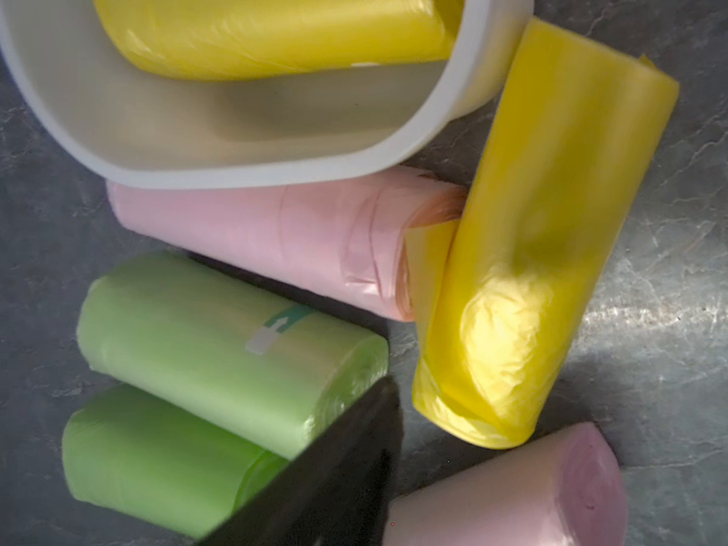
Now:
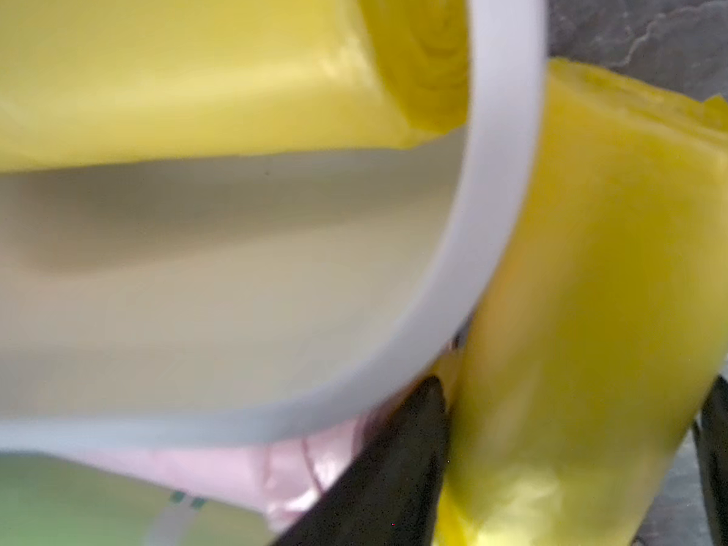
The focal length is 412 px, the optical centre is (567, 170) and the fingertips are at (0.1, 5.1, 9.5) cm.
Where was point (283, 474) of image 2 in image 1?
[356, 256]
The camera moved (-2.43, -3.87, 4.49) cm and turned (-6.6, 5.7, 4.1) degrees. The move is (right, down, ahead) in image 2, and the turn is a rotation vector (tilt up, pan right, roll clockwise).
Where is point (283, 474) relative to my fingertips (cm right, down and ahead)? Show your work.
In image 1: (356, 256)
Lens distortion: small
Corrected for the turn = (356, 256) rotated by (6.6, -5.7, -4.1) degrees = (312, 228)
Shift in y = 228 - 474 = -246 px
Pixels from centre = 228 - 170 = 58 px
Depth = (focal length × move down - pixels from centre × move ahead) / shift = (412 × (-3.87) - 58 × 4.49) / (-246) = (-1594.44 - 260.42) / (-246) = -1854.86 / (-246) = 7.5 cm
Right of the camera ≈ -5.2 cm
Down from the camera ≈ 5.2 cm
From the fingertips = (right, down, depth) - fingertips = (-5.2, 5.2, 7.5) - (0.1, 5.1, 9.5) = (-5.3, 0.1, -2.0) cm
Between the fingers? no
